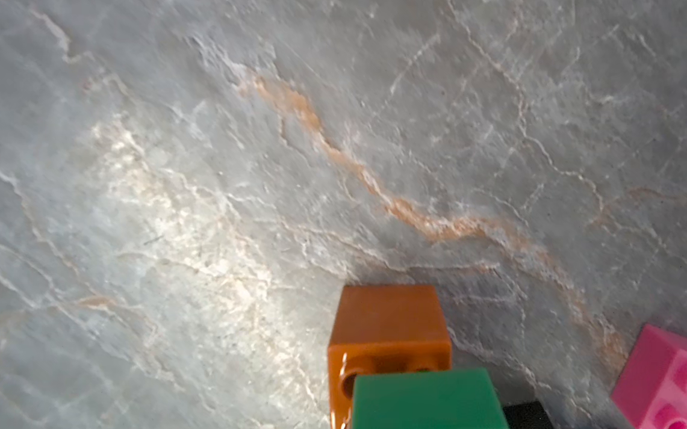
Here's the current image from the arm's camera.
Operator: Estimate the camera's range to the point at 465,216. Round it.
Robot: 13 cm
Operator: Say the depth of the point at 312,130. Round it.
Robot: 13 cm
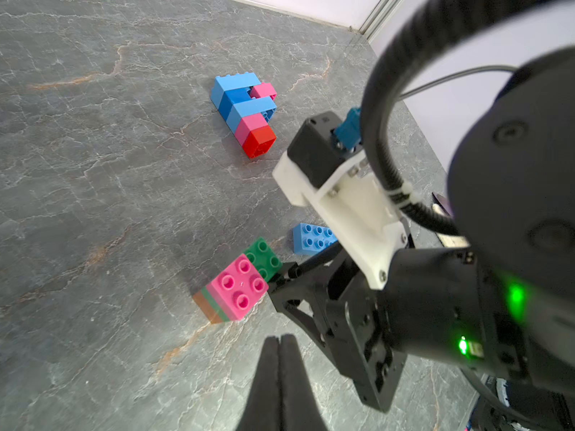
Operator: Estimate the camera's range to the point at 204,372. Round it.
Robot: 21 cm
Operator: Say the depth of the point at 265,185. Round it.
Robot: 31 cm
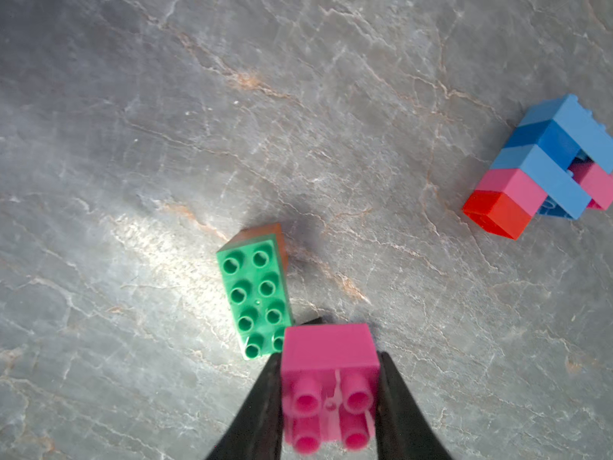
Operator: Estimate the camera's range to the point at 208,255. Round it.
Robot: 20 cm
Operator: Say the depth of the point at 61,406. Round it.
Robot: 22 cm
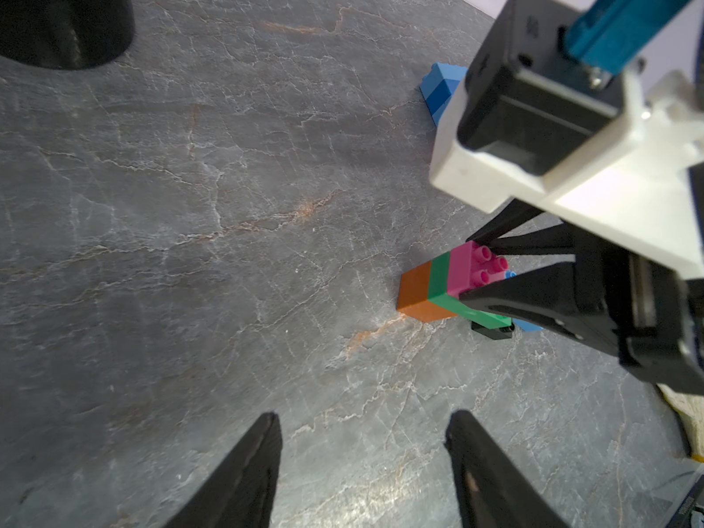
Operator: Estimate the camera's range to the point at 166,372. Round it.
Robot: 16 cm
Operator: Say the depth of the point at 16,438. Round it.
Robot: 13 cm
